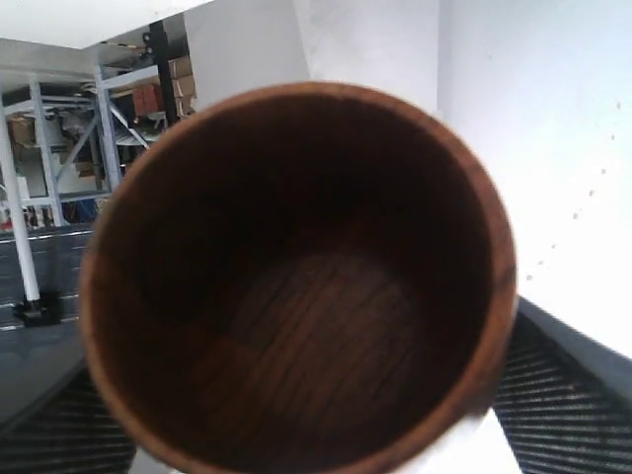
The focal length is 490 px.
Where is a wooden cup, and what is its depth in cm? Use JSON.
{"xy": [297, 286], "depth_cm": 12.5}
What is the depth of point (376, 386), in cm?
11.5
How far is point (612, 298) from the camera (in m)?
0.47
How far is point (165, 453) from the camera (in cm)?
7.5
